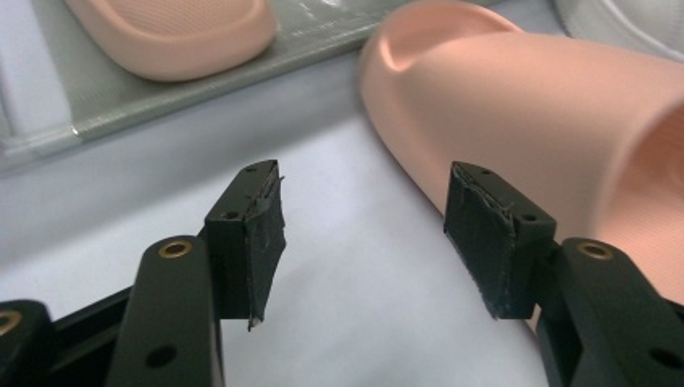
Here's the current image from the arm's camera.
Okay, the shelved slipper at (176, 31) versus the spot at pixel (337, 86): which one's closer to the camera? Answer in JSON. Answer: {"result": "shelved slipper at (176, 31)"}
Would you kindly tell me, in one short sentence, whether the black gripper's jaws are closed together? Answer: No, the jaws are open.
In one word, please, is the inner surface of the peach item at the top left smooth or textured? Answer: Textured
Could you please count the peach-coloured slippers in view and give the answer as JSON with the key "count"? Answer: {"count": 2}
